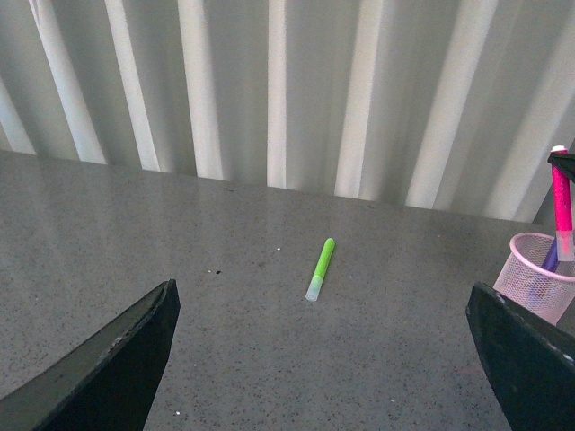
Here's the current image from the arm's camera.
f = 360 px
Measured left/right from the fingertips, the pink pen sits 277 millimeters right.
